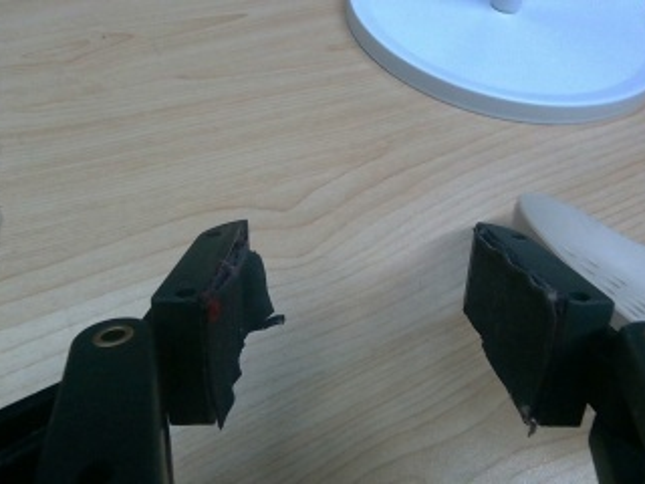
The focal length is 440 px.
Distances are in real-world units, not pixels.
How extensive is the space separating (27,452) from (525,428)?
0.484 ft

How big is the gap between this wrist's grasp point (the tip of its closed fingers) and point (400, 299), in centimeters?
7.2

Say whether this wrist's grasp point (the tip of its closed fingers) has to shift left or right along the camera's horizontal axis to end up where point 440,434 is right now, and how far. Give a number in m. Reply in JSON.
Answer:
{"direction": "right", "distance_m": 0.031}

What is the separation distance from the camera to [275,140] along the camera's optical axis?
0.730 ft

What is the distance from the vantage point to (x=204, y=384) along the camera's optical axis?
2.96 inches

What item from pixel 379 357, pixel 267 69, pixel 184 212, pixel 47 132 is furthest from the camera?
pixel 267 69

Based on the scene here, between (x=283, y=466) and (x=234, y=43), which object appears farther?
(x=234, y=43)

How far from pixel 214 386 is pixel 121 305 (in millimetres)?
109

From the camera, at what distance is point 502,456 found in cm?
14.6

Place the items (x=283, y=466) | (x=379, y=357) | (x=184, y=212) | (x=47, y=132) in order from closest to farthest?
1. (x=283, y=466)
2. (x=379, y=357)
3. (x=184, y=212)
4. (x=47, y=132)

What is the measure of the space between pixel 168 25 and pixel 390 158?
171 millimetres

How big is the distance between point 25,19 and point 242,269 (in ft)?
0.934

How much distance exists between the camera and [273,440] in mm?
145

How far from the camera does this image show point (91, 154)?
21.0 cm

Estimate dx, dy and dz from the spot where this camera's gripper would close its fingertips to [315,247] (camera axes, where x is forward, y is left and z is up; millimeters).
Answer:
(77, 12, 0)

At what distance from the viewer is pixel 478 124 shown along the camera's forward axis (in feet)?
0.783

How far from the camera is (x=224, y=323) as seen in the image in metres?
0.080

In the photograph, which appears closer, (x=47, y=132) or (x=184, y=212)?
(x=184, y=212)

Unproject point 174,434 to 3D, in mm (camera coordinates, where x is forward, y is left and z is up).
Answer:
(144, 49, -64)

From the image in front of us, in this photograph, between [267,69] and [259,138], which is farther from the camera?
[267,69]

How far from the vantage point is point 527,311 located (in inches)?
3.17

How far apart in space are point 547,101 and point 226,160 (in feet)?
0.568

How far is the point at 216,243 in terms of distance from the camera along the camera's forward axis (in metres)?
0.093

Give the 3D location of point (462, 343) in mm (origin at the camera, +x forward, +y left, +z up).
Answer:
(167, -54, -39)

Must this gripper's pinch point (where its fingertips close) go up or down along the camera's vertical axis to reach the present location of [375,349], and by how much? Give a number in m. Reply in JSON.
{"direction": "down", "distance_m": 0.038}

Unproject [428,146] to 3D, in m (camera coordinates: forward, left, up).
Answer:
(0.227, -0.055, 0.050)
